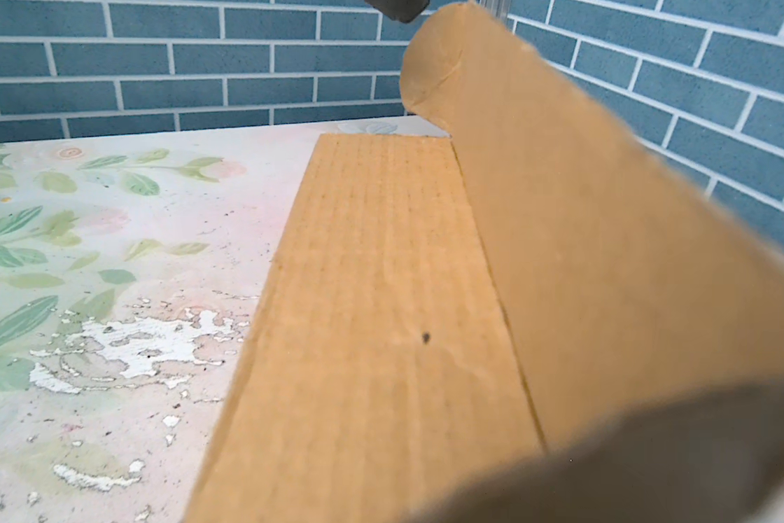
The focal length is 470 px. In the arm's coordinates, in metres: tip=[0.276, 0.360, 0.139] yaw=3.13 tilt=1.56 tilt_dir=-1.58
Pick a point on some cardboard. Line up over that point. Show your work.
Cardboard: pixel (421, 441)
Spot straight below the gripper: (359, 479)
Error right in the picture ~ 0.005 m
Error up in the picture ~ -0.015 m, ignoring height (the point only appears above the landing spot because of the viewpoint)
Picture right, in the arm's axes = (cos(yaw), sin(yaw)) = (cos(3.13), sin(3.13)) = (-1.000, 0.012)
Picture up, in the arm's axes = (-sin(yaw), cos(yaw)) = (-0.012, -1.000)
Move = error right * picture right + error up * picture up = 0.005 * (-1.000, 0.012) + (-0.015) * (-0.012, -1.000) = (-0.005, 0.015) m
Target = tip + move = (0.276, 0.360) + (-0.005, 0.015) = (0.271, 0.375) m
Distance to move = sqrt((-0.005)**2 + 0.015**2) = 0.016 m
Lined up to begin with (within 0.02 m)? 0.016 < 0.02, so yes
